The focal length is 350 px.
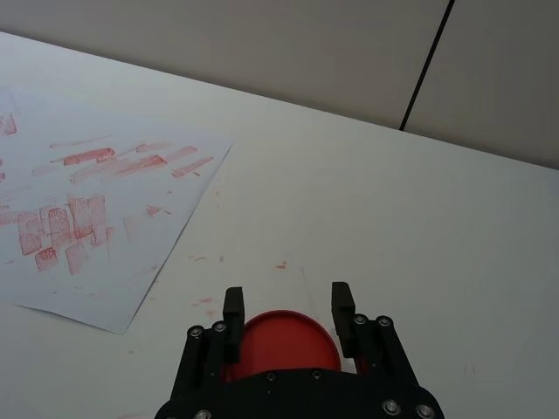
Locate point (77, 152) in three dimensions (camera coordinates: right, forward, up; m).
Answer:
(-0.184, 0.312, 0.052)

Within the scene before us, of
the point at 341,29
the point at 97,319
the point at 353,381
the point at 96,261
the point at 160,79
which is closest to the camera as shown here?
the point at 353,381

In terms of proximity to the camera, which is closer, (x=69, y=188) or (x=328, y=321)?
(x=328, y=321)

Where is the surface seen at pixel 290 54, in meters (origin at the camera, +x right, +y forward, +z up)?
(0.013, 0.377, 0.171)

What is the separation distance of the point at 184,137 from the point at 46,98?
160 mm

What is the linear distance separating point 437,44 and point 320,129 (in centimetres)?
13.5

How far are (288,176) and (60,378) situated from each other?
221mm

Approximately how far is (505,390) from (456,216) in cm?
14.3

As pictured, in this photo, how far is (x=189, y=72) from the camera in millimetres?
431

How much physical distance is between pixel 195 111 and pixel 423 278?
278 millimetres

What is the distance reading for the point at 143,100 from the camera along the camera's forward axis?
375 millimetres

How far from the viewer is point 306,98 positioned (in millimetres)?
408

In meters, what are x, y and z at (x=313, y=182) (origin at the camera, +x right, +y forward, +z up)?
(0.032, 0.316, 0.025)

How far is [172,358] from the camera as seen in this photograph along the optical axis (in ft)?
0.657

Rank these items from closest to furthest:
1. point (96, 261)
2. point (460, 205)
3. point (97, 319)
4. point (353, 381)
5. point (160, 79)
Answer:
point (353, 381) → point (97, 319) → point (96, 261) → point (460, 205) → point (160, 79)

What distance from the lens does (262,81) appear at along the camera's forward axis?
411 mm

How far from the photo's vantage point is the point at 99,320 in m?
0.211

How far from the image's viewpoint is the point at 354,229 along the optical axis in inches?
11.08

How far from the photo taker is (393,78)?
0.358 m

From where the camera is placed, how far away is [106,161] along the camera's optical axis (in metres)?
0.306

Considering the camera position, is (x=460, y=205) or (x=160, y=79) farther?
(x=160, y=79)

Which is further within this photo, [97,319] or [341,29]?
[341,29]

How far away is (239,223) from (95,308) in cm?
11.5
